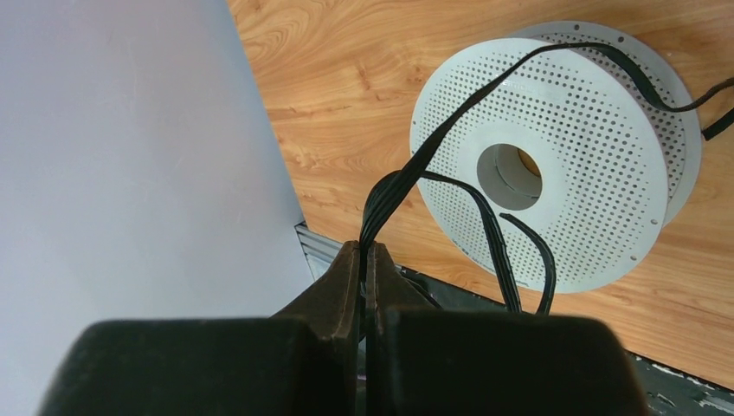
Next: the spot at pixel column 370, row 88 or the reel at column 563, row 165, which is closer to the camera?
reel at column 563, row 165
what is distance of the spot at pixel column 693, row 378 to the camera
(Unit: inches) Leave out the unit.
12.0
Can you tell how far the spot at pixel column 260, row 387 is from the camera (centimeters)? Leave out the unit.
3.0
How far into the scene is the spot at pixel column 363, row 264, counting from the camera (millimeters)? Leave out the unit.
118
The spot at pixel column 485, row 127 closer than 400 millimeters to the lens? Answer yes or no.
yes
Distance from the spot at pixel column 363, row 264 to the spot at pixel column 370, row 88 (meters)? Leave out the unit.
0.377
